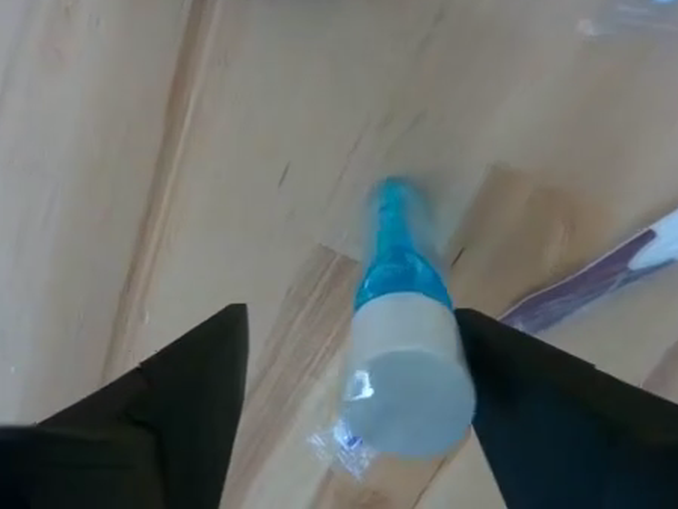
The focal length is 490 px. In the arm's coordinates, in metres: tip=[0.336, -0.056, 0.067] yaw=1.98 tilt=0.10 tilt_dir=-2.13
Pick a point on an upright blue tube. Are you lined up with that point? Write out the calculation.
Upright blue tube: pixel (400, 328)
Spot straight below the gripper: (351, 327)
Offset right in the image ≈ 0.008 m
Offset up in the image ≈ 0.012 m
Image right, in the arm's axes = (cos(yaw), sin(yaw)) = (cos(1.98), sin(1.98)) = (-0.398, 0.917)
Image up, in the arm's axes = (-sin(yaw), cos(yaw)) = (-0.917, -0.398)
Move = offset right · image right + offset up · image up = 0.008 · (-0.398, 0.917) + 0.012 · (-0.917, -0.398) = (-0.014, 0.003) m
Goal = tip + move = (0.336, -0.056) + (-0.014, 0.003) = (0.322, -0.053) m
Length of the move = √((-0.014)² + 0.003²) = 0.014 m
Lined up (within 0.02 m)? 0.014 < 0.02, so yes
